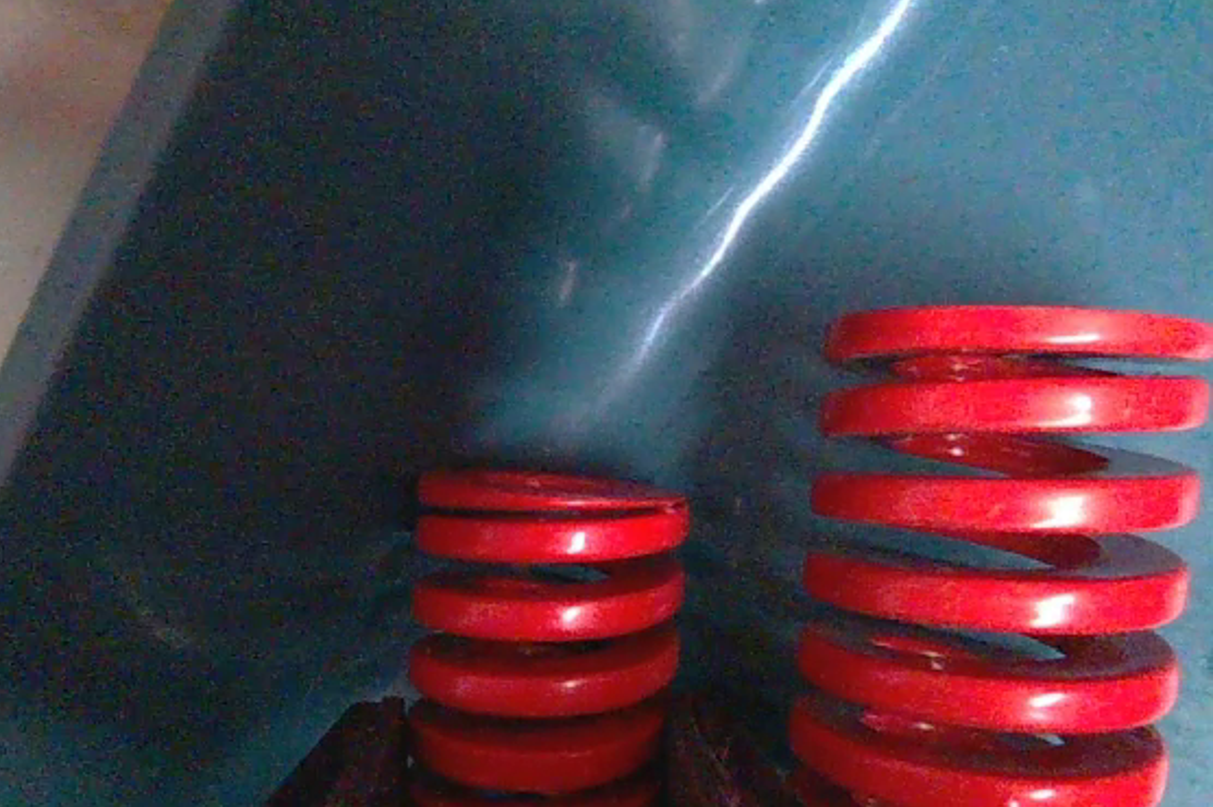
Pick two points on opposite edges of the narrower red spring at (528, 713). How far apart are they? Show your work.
Physical size: about 2.5 cm
Endpoints: (415, 708), (661, 720)
Size in the image = sqrt((661 - 415)^2 + (720 - 708)^2) = 246 px
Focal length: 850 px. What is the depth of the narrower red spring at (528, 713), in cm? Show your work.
Depth = focal length * physical size / size in the image = 850 * 2.5 / 246 = 8.6 cm
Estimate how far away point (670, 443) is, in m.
0.10
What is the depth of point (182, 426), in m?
0.07
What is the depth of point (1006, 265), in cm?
8.6
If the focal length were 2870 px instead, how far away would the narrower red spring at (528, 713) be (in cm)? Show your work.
Depth = focal length * physical size / size in the image = 2870 * 2.5 / 246 = 29.2 cm
